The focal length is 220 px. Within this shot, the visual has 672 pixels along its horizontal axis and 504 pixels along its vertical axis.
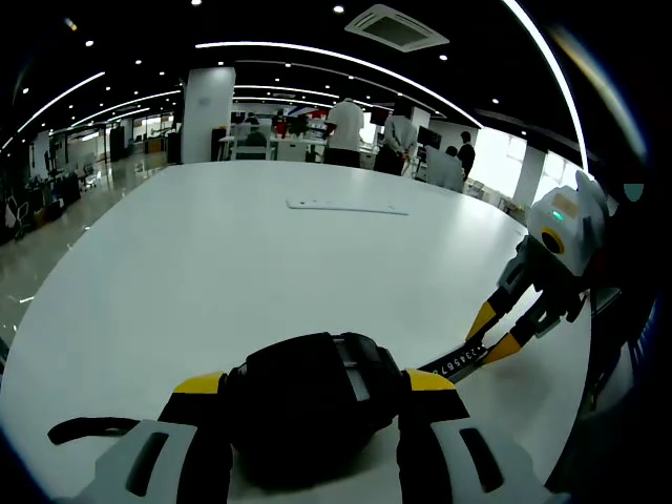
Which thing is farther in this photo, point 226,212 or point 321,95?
point 321,95

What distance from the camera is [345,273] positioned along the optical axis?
0.27 meters

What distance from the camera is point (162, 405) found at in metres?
0.10

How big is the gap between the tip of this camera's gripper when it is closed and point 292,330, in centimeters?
7.7

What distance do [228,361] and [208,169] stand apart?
731mm

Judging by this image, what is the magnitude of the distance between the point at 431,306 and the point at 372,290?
0.07 meters

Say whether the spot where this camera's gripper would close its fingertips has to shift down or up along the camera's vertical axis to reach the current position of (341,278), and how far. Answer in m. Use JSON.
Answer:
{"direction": "up", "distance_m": 0.045}

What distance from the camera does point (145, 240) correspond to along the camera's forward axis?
25.1 centimetres

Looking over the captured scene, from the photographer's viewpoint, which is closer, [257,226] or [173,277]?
[173,277]

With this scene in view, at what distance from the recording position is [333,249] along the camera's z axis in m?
0.31

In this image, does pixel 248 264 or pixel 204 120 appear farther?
pixel 204 120

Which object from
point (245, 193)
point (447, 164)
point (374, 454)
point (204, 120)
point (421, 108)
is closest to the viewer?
point (374, 454)

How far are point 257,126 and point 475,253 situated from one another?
9.427ft

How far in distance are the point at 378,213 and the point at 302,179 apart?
0.931 feet

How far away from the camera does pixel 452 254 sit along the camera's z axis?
0.38 m

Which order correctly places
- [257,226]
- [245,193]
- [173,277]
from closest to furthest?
[173,277] → [257,226] → [245,193]

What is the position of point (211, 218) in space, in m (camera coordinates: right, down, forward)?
(-0.191, -0.080, 0.335)

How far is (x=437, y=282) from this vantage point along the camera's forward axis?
0.28m

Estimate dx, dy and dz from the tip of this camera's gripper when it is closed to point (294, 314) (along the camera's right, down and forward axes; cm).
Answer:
(-3.2, -1.5, 8.6)

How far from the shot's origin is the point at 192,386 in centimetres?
7.6

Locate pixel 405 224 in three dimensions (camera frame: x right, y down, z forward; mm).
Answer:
(175, -93, 458)

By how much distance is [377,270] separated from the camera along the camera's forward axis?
0.938ft

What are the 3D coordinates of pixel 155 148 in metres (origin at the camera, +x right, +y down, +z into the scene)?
(-4.212, -2.946, 3.775)

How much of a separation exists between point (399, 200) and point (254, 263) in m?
0.53

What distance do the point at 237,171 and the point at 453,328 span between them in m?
0.72

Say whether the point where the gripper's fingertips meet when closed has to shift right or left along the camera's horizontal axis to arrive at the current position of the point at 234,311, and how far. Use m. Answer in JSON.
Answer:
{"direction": "left", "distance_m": 0.086}

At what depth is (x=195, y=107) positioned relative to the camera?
3462 mm
